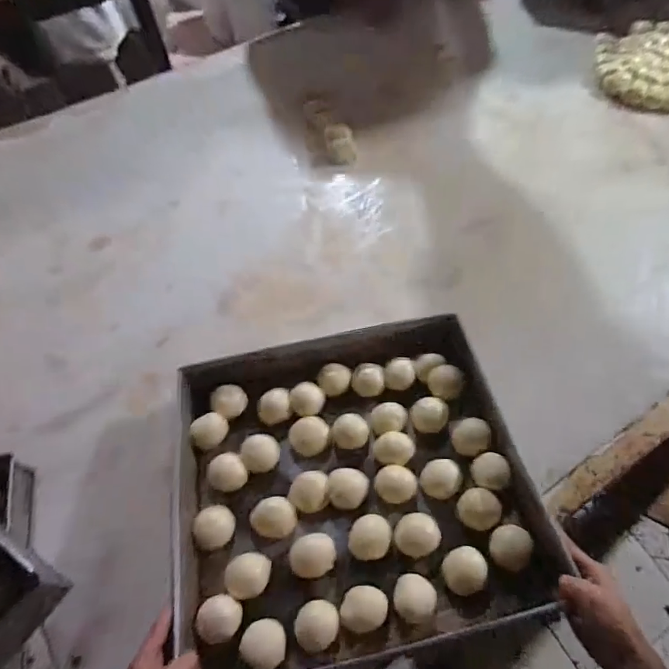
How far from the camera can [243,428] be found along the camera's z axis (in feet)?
2.155

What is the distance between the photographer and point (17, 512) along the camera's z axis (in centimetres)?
59.2

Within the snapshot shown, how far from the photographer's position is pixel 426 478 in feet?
1.872

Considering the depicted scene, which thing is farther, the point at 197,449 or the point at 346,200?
the point at 346,200

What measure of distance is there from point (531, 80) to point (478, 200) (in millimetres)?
387

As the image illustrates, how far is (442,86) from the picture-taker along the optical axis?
1.120 meters

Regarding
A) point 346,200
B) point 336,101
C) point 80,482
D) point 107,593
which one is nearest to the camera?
point 107,593

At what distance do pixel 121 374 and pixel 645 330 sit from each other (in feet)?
2.633

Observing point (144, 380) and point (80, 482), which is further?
point (144, 380)

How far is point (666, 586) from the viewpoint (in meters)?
1.225

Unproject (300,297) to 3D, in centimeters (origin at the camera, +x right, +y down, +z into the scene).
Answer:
(-5.4, -5.7, 79.6)

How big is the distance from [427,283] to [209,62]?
74.6 centimetres

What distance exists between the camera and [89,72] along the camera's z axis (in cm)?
206.8

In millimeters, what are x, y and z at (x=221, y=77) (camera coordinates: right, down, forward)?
(-231, -531, 1072)

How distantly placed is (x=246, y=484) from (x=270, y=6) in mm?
2553

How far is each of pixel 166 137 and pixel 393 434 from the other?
2.488 feet

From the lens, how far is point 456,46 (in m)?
1.321

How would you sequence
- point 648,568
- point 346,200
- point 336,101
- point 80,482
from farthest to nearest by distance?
point 648,568
point 336,101
point 346,200
point 80,482

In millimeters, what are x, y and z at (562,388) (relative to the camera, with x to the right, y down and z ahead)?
(328, 80, 639)

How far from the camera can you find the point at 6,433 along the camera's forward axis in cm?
67.6

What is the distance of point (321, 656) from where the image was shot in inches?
18.28

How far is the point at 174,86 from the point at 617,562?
1.699 m

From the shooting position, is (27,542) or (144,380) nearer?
(27,542)
